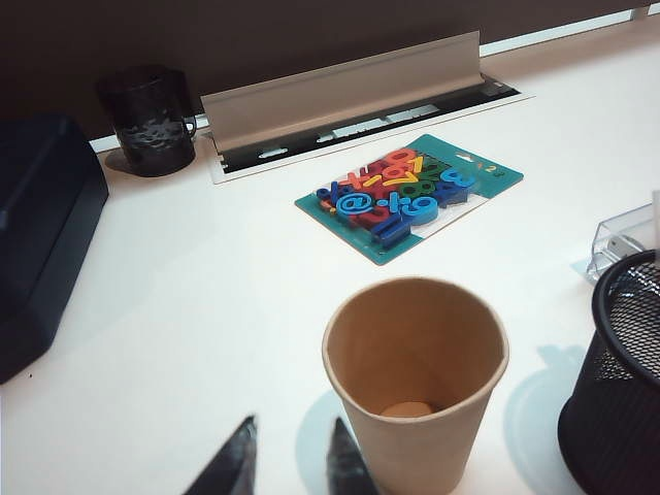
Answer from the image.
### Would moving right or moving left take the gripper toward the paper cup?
right

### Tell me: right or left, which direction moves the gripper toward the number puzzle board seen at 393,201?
right

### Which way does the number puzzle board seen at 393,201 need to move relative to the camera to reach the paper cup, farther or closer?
closer

